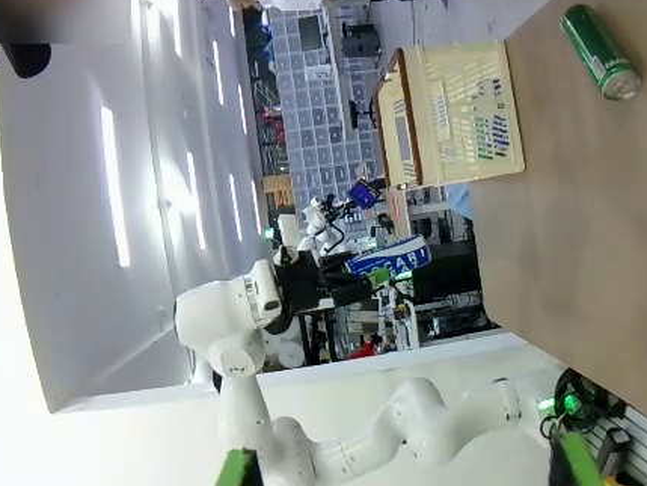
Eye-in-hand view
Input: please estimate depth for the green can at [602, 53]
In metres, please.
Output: 0.53 m
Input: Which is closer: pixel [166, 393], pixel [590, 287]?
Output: pixel [590, 287]
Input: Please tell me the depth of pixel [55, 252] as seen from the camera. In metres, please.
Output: 2.54 m
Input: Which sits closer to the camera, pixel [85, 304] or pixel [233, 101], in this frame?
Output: pixel [85, 304]
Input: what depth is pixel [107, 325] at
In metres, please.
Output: 2.96 m
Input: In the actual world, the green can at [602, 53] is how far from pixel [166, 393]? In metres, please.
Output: 2.01 m
